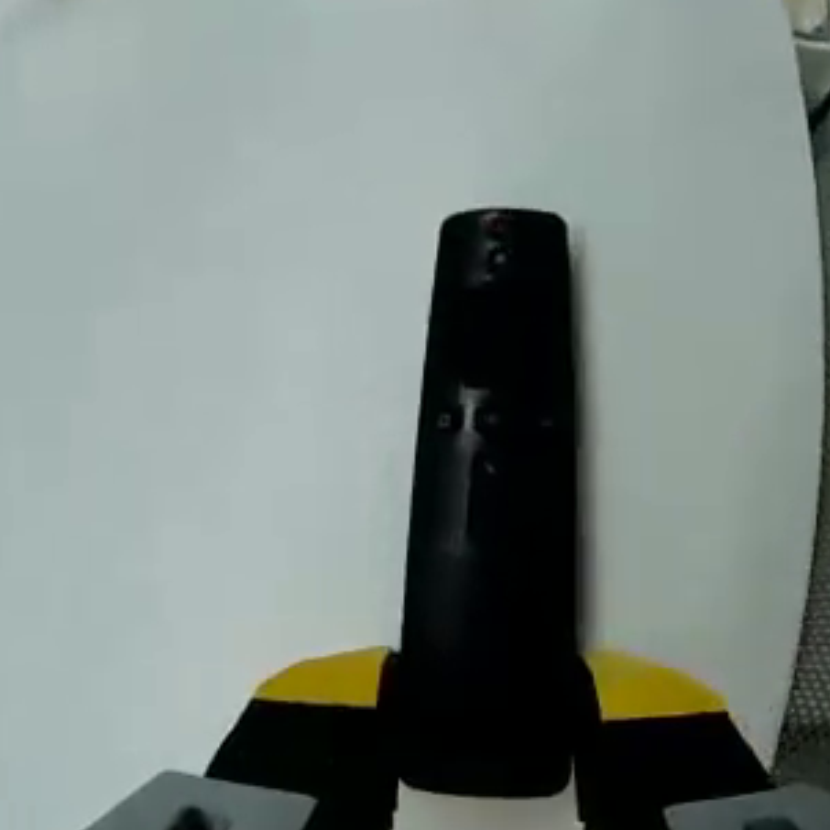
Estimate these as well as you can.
The true width of the black remote control is 3 cm.
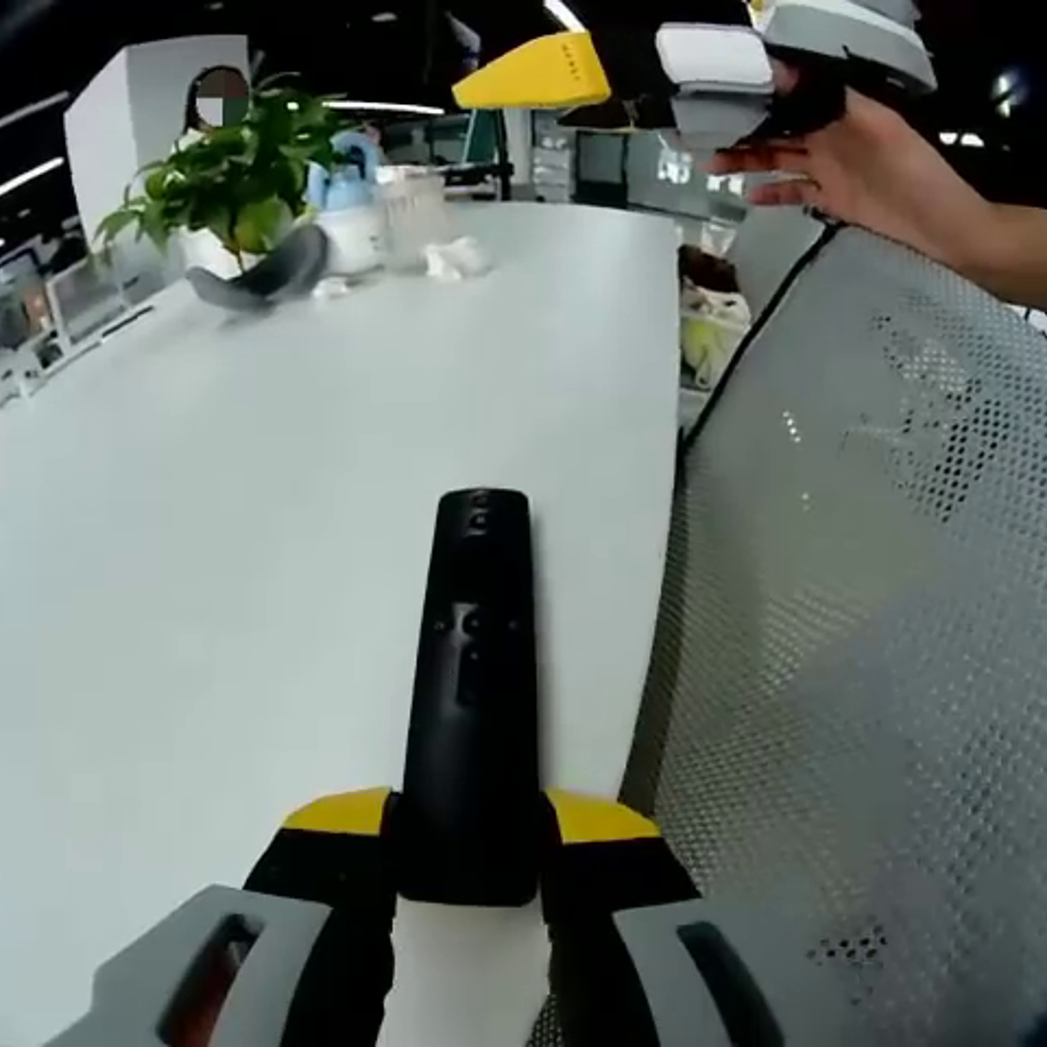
The true width of the long black remote is 3 cm.
